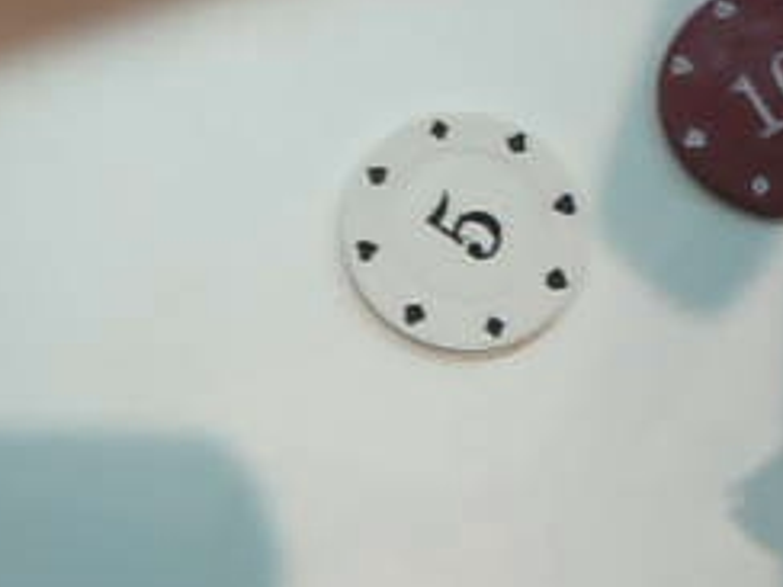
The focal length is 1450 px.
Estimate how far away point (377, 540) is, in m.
0.219
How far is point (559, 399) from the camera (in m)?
0.224
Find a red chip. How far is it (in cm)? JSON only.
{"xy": [781, 94], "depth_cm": 23.5}
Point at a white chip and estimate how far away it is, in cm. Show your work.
Position in the image: (460, 213)
Edges: (377, 148), (550, 320)
Size in the image = sqrt((550 - 377)^2 + (320 - 148)^2) = 244 px
Physical size: about 3.9 cm
Depth = focal length * physical size / size in the image = 1450 * 3.9 / 244 = 23.2 cm
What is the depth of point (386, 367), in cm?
22.4
